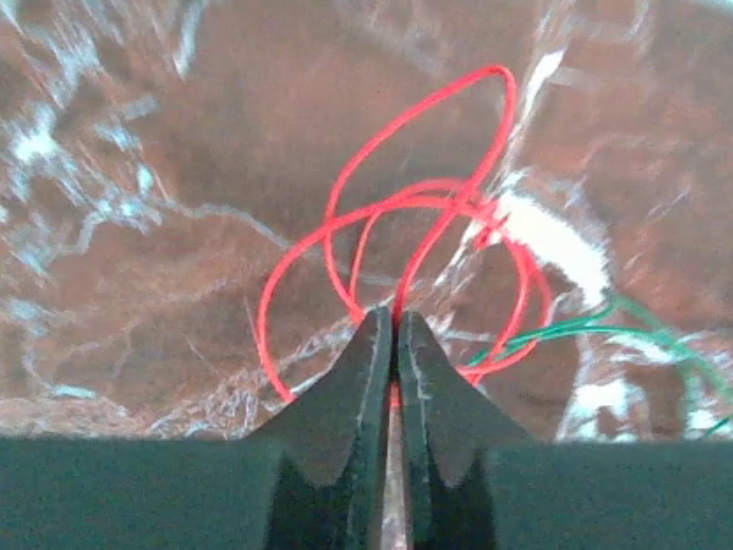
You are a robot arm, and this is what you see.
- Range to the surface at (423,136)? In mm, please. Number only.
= 266
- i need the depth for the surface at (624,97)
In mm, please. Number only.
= 279
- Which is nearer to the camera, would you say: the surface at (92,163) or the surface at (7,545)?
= surface at (7,545)
